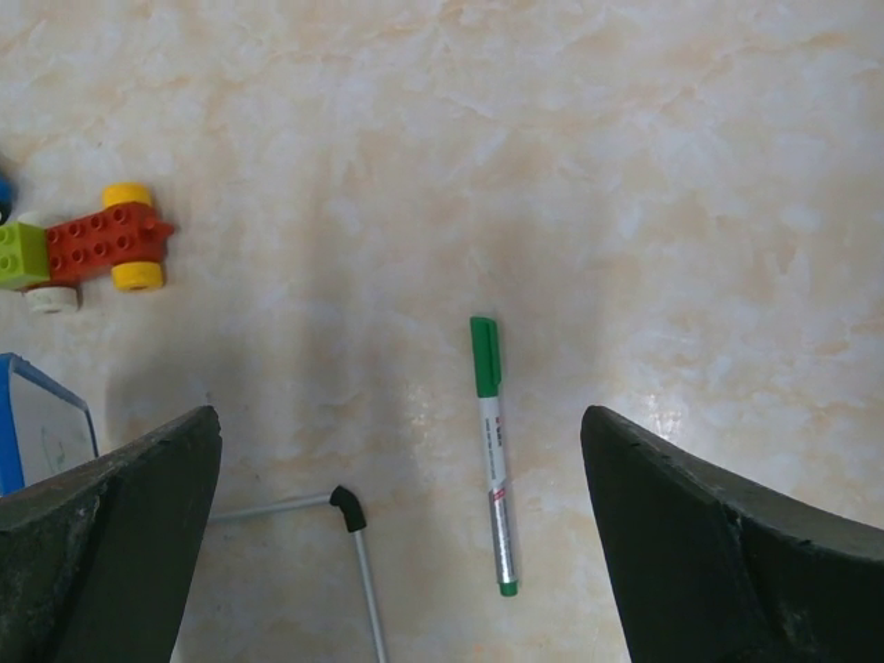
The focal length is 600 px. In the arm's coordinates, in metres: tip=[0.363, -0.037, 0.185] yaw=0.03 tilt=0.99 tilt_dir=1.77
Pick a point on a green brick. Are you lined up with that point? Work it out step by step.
Green brick: pixel (13, 245)
Where the gripper would land if lowered straight down: (486, 405)
Offset right in the image ~ -0.263 m
Offset up in the image ~ 0.090 m
Image right, in the arm's axes = (cos(yaw), sin(yaw)) = (cos(0.03), sin(0.03)) = (1.000, 0.030)
Image up, in the arm's axes = (-sin(yaw), cos(yaw)) = (-0.030, 1.000)
Move = offset right * image right + offset up * image up = -0.263 * (1.000, 0.030) + 0.090 * (-0.030, 1.000) = (-0.266, 0.082) m
Goal = tip + move = (0.363, -0.037) + (-0.266, 0.082) = (0.097, 0.045) m
Length of the move = sqrt((-0.266)**2 + 0.082**2) = 0.278 m
Lined up (within 0.02 m)? 0.278 >= 0.02, so no
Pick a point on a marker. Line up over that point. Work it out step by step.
Marker: pixel (484, 328)
Where the gripper would land if lowered straight down: (486, 405)
Offset right in the image ~ 0.000 m
Offset up in the image ~ 0.040 m
Image right, in the arm's axes = (cos(yaw), sin(yaw)) = (cos(0.03), sin(0.03)) = (1.000, 0.030)
Image up, in the arm's axes = (-sin(yaw), cos(yaw)) = (-0.030, 1.000)
Move = offset right * image right + offset up * image up = 0.000 * (1.000, 0.030) + 0.040 * (-0.030, 1.000) = (-0.001, 0.040) m
Goal = tip + move = (0.363, -0.037) + (-0.001, 0.040) = (0.362, 0.003) m
Length of the move = sqrt((-0.001)**2 + 0.040**2) = 0.040 m
Lined up already (within 0.02 m)? 0.040 >= 0.02, so no
